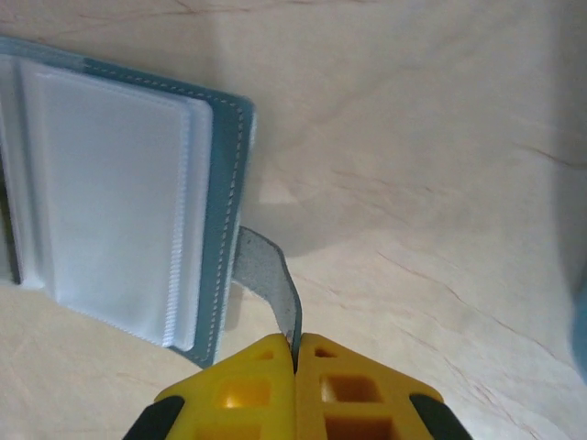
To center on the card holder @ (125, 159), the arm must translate left.
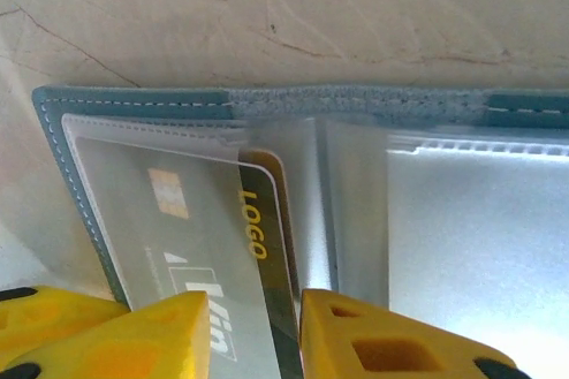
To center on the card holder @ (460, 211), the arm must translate right.
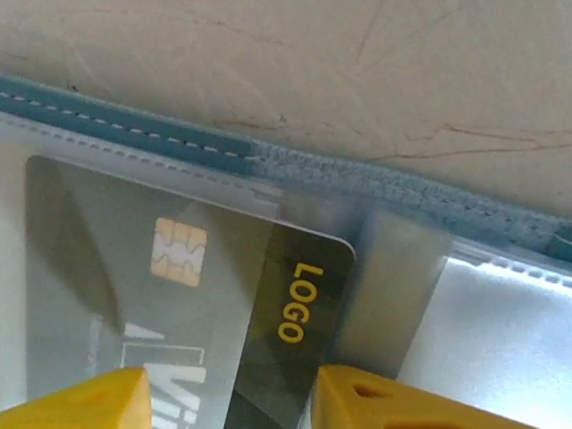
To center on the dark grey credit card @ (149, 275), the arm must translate left.
